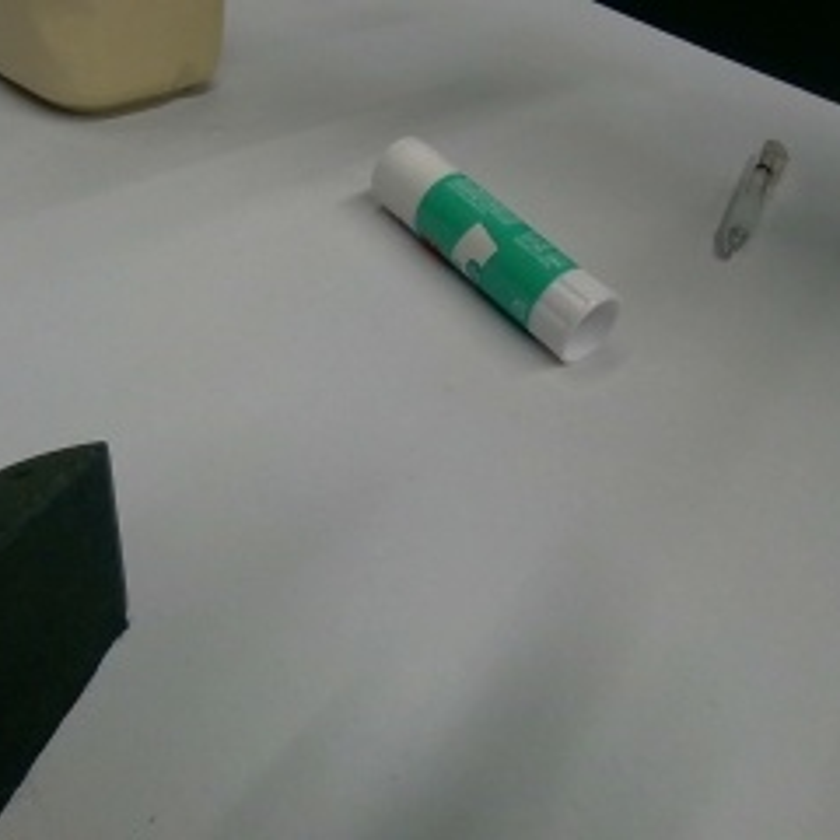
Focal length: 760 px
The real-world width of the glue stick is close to 24 millimetres.
